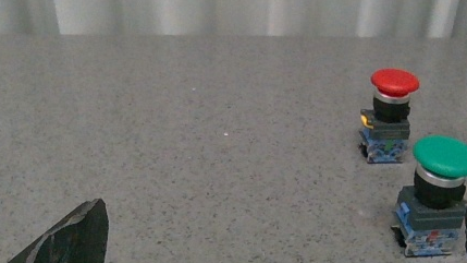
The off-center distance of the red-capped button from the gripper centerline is 11.7 centimeters right.
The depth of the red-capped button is 35.1 centimeters.
